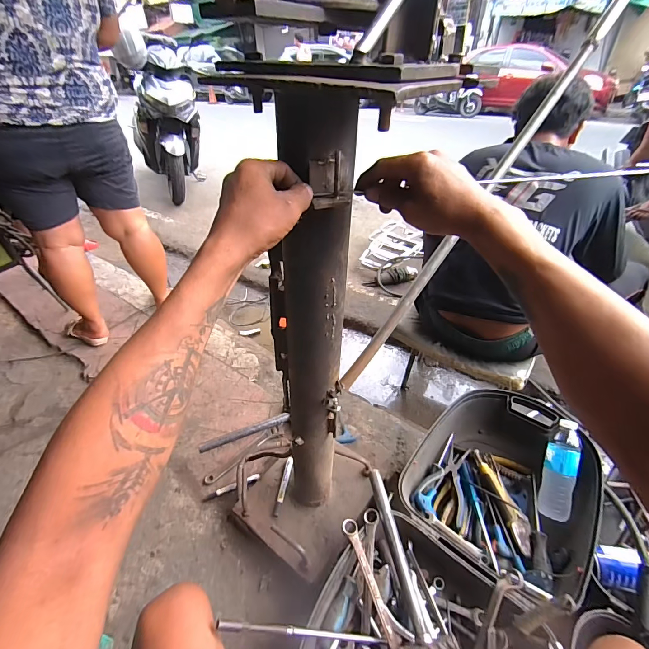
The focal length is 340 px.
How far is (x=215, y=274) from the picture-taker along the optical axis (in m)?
0.282

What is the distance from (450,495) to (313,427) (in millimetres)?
452

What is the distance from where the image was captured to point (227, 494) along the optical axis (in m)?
0.904

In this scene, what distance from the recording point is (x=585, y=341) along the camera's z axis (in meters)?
0.244

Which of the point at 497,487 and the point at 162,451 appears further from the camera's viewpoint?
the point at 497,487

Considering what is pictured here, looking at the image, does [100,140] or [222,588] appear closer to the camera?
[222,588]

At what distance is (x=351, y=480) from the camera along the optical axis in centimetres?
86.9

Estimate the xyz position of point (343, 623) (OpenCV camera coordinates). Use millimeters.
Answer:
(36, 558, 641)

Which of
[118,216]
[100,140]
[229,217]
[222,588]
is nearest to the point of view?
[229,217]

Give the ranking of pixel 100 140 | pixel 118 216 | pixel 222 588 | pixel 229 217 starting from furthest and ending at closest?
pixel 118 216
pixel 100 140
pixel 222 588
pixel 229 217

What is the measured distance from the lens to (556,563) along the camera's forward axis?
0.723 metres

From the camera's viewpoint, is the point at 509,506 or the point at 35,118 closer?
the point at 509,506

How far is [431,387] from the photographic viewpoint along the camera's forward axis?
1.417 metres

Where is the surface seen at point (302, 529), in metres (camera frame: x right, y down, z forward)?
(-0.051, 0.465, 0.779)

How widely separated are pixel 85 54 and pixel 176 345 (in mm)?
1276

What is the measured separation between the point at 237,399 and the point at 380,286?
1.047 meters

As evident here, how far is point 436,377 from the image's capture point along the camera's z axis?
145.7 centimetres

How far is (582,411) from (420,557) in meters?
0.670

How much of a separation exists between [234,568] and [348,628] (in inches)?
10.68

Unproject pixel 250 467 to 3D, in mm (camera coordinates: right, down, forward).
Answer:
(-206, 399, 959)

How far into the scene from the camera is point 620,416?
224mm

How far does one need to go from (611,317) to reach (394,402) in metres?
1.172

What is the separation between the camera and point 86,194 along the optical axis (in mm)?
1234
